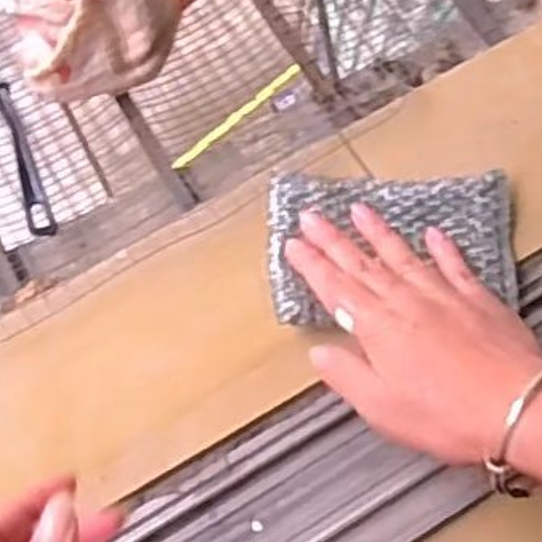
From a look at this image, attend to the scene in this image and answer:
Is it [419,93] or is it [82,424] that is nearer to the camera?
[82,424]

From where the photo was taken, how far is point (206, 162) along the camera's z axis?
0.543 metres

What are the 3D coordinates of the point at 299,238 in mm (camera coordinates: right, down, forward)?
(15, -18, 500)

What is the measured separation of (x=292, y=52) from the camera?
0.564m

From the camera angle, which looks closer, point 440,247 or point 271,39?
point 440,247

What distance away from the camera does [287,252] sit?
0.497 metres

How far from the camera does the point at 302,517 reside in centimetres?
47.0

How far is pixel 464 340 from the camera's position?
1.389 feet

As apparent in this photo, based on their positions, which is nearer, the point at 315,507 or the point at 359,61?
the point at 315,507

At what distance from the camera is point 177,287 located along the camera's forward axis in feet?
1.611

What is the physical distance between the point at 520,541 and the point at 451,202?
0.172 metres

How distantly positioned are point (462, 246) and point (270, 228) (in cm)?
10.3

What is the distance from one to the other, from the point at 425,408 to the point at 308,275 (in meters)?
0.106

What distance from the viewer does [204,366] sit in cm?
48.5

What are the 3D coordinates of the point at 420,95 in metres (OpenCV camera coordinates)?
(0.086, -0.101, 0.530)

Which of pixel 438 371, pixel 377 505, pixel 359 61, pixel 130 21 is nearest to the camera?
pixel 438 371

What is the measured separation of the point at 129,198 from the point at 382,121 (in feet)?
0.503

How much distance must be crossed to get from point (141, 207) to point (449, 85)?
0.629ft

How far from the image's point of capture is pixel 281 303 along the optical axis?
0.482 m

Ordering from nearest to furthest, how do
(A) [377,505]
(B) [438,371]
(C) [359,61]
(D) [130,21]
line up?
(B) [438,371] < (A) [377,505] < (D) [130,21] < (C) [359,61]

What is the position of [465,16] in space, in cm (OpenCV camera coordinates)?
(12.2, -16.0, 57.9)

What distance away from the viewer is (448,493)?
46.4 centimetres

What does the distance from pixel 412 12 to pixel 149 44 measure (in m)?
0.174
